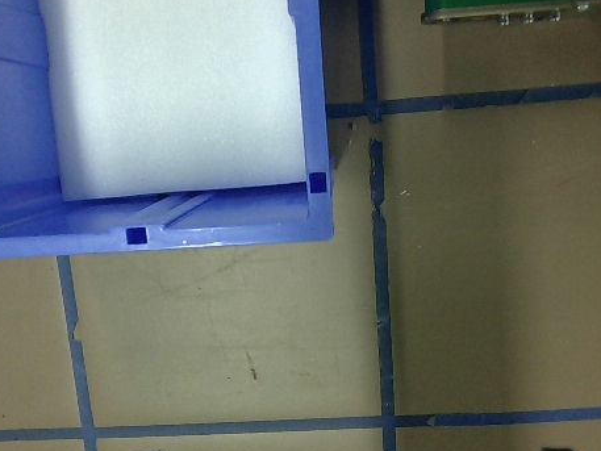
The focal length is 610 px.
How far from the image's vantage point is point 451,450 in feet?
1.53

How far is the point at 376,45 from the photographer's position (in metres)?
0.42

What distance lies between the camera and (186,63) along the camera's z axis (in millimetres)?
402

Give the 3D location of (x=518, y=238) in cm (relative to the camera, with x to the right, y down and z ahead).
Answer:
(15.6, 0.9, 43.4)

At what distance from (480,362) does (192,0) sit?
0.33 metres

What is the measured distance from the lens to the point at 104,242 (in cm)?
31.5

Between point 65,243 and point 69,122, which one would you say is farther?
point 69,122

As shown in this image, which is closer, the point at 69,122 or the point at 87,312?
the point at 69,122

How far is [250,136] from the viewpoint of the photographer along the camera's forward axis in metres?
0.41

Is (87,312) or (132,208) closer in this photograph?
(132,208)

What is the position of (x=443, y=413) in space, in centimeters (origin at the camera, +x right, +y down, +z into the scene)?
(11.0, 14.4, 46.2)

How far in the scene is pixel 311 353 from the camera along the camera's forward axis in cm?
46.2

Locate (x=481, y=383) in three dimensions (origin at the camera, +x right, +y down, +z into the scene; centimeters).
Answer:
(13.7, 11.9, 45.5)

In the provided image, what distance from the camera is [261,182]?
0.41m

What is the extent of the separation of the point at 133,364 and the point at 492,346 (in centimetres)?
27.6

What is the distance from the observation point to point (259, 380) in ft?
1.54

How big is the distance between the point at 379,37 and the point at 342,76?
36mm

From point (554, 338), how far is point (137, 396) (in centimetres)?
32.3

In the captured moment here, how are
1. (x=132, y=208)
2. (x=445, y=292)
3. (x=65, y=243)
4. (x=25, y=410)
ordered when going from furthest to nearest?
(x=25, y=410), (x=445, y=292), (x=132, y=208), (x=65, y=243)

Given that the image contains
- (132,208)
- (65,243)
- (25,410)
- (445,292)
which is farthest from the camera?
(25,410)

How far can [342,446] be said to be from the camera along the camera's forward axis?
1.553 feet

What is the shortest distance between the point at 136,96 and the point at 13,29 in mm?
80

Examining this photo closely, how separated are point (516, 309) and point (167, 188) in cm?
26.4
